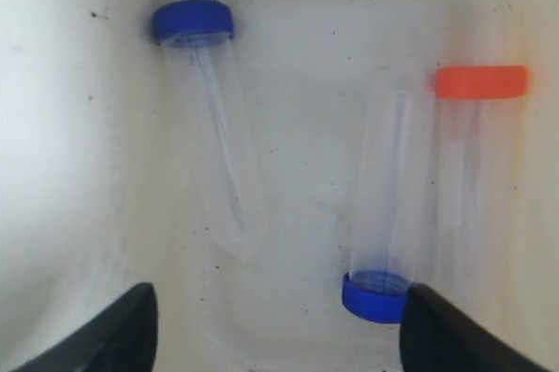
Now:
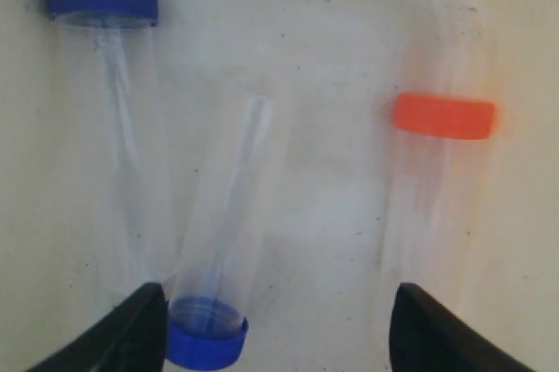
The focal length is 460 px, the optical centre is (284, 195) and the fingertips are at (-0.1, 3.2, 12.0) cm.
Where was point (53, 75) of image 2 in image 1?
[163, 87]
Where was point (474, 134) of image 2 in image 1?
[508, 93]
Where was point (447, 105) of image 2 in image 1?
[479, 72]
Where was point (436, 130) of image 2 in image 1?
[473, 95]
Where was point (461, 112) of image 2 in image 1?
[493, 77]
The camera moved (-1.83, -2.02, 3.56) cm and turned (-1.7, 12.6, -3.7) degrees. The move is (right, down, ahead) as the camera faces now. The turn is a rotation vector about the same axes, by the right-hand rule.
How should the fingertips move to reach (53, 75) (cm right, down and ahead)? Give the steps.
Same point in image 1: (163, 87)
Lens distortion: small
Without the rotation = (163, 87) rotated by (1.7, -12.6, 3.7) degrees = (53, 51)
Disparity in y = 51 - 75 = -24 px
Pixels from centre = 51 - 195 = -144 px
Depth = (focal length × move down - pixels from centre × move ahead) / disparity = (460 × (-2.02) - (-144) × 3.56) / (-24) = (-929.2 - (-512.64)) / (-24) = -416.56 / (-24) = 17.4 cm
Right of the camera = (x - centre x) × depth / focal length = (53 - 284) × 17.4 / 460 = -8.7 cm
Down from the camera = (y - centre y) × depth / focal length = (75 - 195) × 17.4 / 460 = -4.5 cm
From the fingertips = (right, down, depth) - fingertips = (-8.7, -4.5, 17.4) - (-0.1, 3.2, 12.0) = (-8.6, -7.7, 5.4) cm
Between the fingers? no
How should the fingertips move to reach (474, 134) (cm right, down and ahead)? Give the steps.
Same point in image 1: (508, 93)
Lens distortion: small
Without the rotation = (508, 93) rotated by (1.7, -12.6, 3.7) degrees = (400, 98)
Disparity in x = 400 - 474 = -74 px
Pixels from centre = 400 - 284 = 116 px
Depth = (focal length × move right - pixels from centre × move ahead) / disparity = (460 × (-1.83) - 116 × 3.56) / (-74) = (-841.8 - 412.96) / (-74) = -1254.76 / (-74) = 17.0 cm
Right of the camera = (x - centre x) × depth / focal length = (474 - 284) × 17.0 / 460 = 7.0 cm
Down from the camera = (y - centre y) × depth / focal length = (134 - 195) × 17.0 / 460 = -2.3 cm
From the fingertips = (right, down, depth) - fingertips = (7.0, -2.3, 17.0) - (-0.1, 3.2, 12.0) = (7.1, -5.5, 5.0) cm
Between the fingers? no
